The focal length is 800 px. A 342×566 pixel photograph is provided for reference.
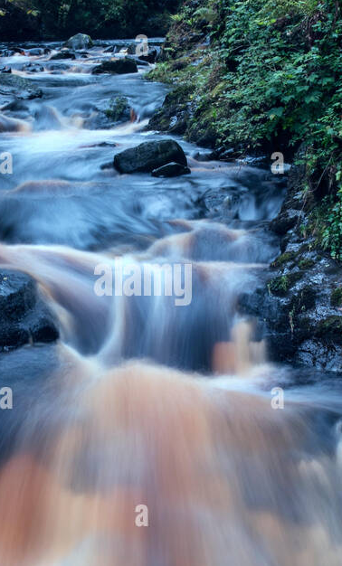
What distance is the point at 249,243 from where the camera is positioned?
9260mm

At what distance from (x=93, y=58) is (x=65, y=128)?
6.36 metres

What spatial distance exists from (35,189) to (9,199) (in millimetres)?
515

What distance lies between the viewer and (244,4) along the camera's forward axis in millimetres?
10776

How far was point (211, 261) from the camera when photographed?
916 cm

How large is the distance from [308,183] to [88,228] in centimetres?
284

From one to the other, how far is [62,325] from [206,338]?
1.44 meters

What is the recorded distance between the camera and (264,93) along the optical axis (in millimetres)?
8759

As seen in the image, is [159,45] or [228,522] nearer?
[228,522]

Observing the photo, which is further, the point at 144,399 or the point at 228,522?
the point at 144,399

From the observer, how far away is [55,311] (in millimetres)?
7933

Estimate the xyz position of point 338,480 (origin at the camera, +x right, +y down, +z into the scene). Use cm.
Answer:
(122, 144, 577)

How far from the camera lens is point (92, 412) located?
6.40m

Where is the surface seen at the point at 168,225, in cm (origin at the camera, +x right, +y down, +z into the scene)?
(-3, -71, 997)

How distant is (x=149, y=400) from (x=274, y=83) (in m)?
3.83

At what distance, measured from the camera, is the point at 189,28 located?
17677 mm

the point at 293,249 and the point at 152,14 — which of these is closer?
the point at 293,249

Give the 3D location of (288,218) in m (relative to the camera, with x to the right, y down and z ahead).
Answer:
(1.34, -0.74, 9.25)

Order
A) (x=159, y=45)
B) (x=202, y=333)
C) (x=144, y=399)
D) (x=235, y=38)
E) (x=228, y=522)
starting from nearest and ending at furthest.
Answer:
(x=228, y=522), (x=144, y=399), (x=202, y=333), (x=235, y=38), (x=159, y=45)

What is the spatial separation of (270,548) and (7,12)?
20.2m

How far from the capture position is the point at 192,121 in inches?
521

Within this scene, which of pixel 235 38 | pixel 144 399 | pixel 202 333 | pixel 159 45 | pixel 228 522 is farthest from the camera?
pixel 159 45

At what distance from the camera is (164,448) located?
19.8ft
